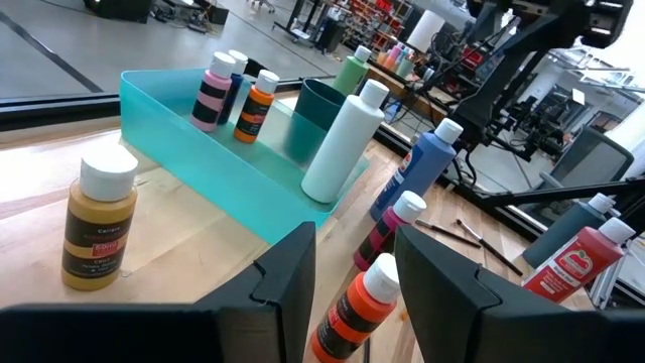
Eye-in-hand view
If the picture were flipped upside down, would the ochre bottle located at (102, 191) be above the tall white bottle located at (359, 117)?
A: no
B: yes
B: yes
Sliding the camera sideways to get the white cap located at (108, 165) out of the shot quickest, which way should it move, left or right?
A: right
B: left
A: right
Suppose the tall white bottle located at (359, 117) and the white cap located at (108, 165) were shifted, keeping their distances from the camera, so it looked straight through both. Which would be at the back, the tall white bottle located at (359, 117) or the white cap located at (108, 165)?
A: the tall white bottle
B: the white cap
A: the tall white bottle
If a cursor that belongs on the small orange-red bottle located at (357, 314) sat on the small orange bottle located at (260, 97) instead, which way would it be off, left or right?
A: right
B: left
B: left
In which direction, right or left, would the ochre bottle located at (102, 191) travel across the frame if it were brought toward the middle?
A: right
B: left
A: right
